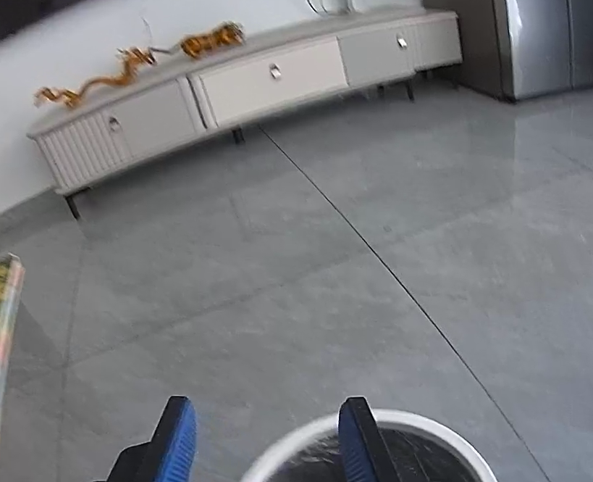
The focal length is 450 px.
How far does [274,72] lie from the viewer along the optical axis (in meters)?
1.627

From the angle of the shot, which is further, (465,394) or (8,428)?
(8,428)

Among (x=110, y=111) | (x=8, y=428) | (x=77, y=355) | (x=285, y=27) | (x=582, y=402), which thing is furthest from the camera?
(x=285, y=27)

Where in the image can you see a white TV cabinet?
[246,96]

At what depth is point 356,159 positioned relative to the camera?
4.855 ft

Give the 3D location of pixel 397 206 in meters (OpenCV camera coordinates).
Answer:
(0.273, -0.096, 1.194)

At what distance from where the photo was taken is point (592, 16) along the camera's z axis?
1496 millimetres

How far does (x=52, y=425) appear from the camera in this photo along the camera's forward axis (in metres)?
0.792

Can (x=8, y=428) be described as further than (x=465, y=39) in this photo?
No

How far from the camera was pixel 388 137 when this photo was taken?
62.63 inches

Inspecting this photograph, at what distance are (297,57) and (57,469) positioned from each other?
154.9 cm

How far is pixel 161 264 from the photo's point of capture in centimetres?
121.1

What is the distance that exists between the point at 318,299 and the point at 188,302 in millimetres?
321

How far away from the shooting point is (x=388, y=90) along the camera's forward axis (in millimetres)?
2016

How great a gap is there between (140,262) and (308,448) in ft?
3.231

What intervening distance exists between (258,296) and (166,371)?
0.887 feet

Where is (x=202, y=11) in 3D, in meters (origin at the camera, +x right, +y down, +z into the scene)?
(-0.374, -0.974, 1.674)

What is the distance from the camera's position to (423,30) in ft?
5.585
